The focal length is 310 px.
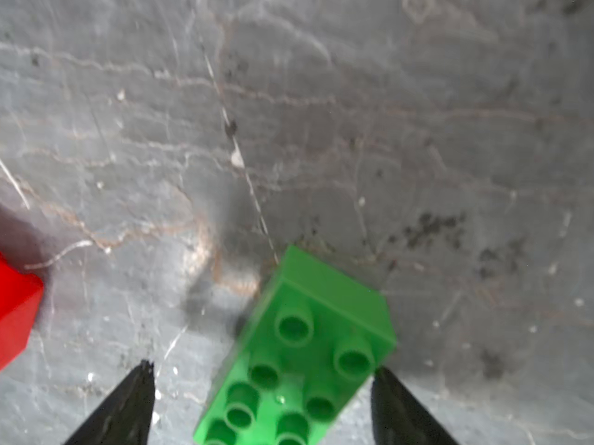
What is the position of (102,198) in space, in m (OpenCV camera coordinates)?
(-0.062, -0.007, 0.093)

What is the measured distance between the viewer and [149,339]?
11.1cm

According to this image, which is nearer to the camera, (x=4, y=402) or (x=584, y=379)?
(x=584, y=379)

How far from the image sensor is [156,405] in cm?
12.1

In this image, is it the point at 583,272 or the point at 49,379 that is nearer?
the point at 583,272

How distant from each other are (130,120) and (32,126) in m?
0.033

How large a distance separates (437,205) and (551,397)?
6.6 centimetres

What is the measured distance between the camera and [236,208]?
9.1cm

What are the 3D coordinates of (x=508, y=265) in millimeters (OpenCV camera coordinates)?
(56, 10, 90)

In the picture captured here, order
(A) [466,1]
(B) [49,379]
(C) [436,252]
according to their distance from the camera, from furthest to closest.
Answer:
(B) [49,379] > (C) [436,252] > (A) [466,1]

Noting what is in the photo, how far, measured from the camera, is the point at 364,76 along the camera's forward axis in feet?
0.250

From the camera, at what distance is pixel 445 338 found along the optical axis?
0.099 meters

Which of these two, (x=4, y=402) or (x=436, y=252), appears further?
(x=4, y=402)

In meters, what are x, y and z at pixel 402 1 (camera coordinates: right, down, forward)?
(0.023, -0.047, 0.070)

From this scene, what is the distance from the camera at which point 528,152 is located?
80mm

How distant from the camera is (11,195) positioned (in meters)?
0.095

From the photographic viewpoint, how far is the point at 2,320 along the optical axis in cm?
8.8

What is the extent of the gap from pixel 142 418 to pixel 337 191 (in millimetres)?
77

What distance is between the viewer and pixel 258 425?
0.088m

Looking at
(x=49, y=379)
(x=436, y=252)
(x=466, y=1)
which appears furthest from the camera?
(x=49, y=379)

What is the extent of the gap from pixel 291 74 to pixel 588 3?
0.063 metres

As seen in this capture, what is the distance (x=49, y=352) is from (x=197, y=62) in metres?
0.121

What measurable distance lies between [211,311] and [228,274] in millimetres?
15
